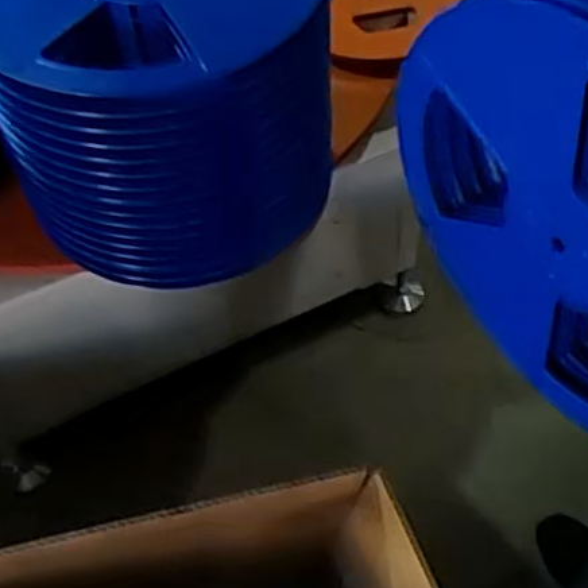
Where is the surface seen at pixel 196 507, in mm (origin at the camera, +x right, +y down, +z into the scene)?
(-80, 176, 707)

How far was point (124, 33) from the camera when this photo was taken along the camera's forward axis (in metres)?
0.713

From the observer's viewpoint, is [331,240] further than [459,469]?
No

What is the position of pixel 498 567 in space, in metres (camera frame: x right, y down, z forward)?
(0.276, 0.368, 1.143)

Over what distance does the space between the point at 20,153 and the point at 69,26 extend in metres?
0.117

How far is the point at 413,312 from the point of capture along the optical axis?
1.426 meters

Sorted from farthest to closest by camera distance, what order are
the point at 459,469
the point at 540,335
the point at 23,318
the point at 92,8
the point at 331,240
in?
the point at 459,469, the point at 331,240, the point at 23,318, the point at 92,8, the point at 540,335

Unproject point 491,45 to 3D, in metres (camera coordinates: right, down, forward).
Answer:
(0.118, -0.149, 0.489)

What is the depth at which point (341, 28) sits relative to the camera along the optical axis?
1061mm

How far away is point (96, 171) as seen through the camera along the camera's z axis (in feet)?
2.365

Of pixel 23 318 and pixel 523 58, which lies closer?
pixel 523 58

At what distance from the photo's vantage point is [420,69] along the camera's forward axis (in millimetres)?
561

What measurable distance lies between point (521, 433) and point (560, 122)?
3.046ft

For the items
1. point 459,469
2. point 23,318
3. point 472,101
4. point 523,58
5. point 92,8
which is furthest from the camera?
point 459,469

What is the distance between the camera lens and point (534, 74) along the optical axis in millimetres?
472

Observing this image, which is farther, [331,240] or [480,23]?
[331,240]

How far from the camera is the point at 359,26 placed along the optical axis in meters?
1.071

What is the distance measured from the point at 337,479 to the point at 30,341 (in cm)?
49.2

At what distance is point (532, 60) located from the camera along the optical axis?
46.8 centimetres

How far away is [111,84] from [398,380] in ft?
2.785

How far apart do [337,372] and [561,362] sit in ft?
2.519

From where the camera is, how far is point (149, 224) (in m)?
0.781

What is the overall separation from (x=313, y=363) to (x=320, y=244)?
0.876ft
